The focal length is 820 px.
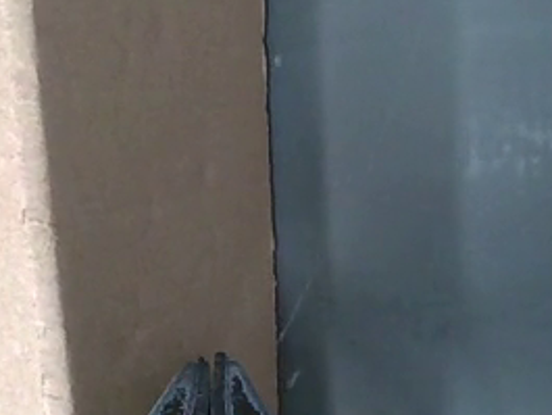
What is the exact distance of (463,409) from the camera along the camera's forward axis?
15.6 cm

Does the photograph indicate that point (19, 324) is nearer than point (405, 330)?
Yes

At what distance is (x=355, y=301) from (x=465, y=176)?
0.035m

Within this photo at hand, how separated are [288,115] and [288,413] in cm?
6.6

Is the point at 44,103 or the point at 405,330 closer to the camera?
the point at 44,103

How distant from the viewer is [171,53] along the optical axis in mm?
139

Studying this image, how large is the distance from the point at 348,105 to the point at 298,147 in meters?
0.014

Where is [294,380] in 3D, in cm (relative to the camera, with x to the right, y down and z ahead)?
(0.4, 3.8, 17.8)

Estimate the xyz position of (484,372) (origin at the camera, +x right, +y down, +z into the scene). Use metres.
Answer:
(0.039, 0.031, 0.152)

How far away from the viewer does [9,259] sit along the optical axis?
0.127 m

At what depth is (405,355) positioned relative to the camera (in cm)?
16.1

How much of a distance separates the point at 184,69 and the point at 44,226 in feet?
0.125

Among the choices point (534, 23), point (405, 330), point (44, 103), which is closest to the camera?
point (44, 103)

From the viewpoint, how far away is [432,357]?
158 mm

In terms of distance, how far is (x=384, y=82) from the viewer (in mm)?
157

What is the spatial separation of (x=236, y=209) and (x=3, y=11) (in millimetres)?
62

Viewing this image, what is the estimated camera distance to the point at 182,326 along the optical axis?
0.473 ft

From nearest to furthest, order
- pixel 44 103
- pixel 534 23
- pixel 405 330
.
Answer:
pixel 44 103, pixel 534 23, pixel 405 330

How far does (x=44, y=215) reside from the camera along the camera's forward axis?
0.122 meters

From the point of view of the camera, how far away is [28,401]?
13.0 centimetres

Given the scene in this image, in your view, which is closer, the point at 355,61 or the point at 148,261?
the point at 148,261

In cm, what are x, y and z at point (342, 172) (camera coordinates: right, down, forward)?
(1.3, -0.7, 16.4)
